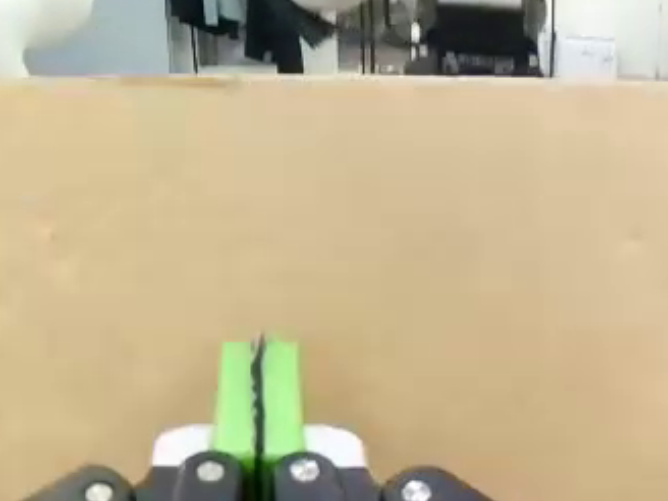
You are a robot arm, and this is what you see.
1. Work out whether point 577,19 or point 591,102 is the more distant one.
Point 577,19.
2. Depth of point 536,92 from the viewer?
6.4 inches.
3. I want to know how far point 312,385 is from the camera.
6.0 inches.
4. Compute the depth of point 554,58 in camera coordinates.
144.0 inches.
